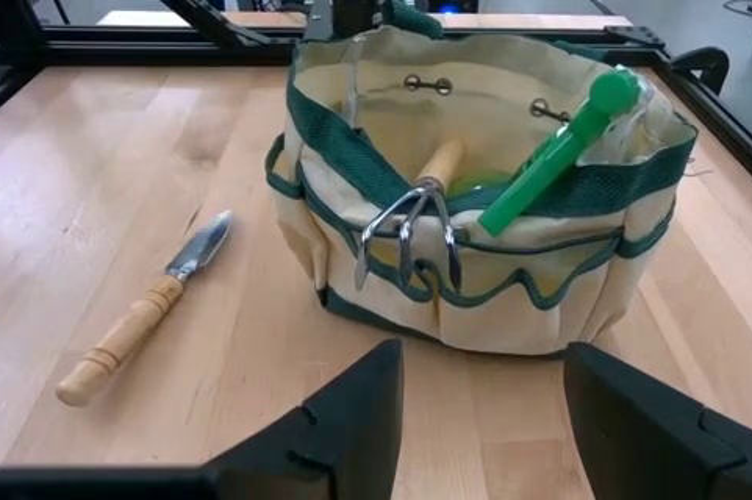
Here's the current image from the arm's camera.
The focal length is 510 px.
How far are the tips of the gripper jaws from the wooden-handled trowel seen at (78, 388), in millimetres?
The separation between the fingertips and the wooden-handled trowel seen at (78, 388) measures 248 millimetres.
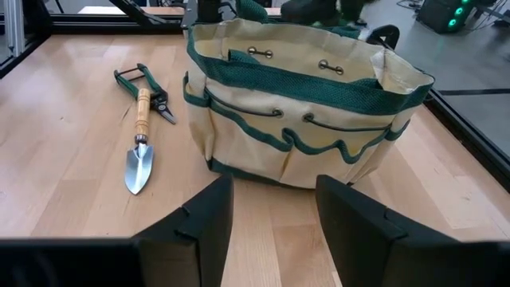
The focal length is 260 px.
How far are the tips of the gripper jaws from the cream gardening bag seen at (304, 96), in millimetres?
The separation between the fingertips and the cream gardening bag seen at (304, 96) measures 102 millimetres.
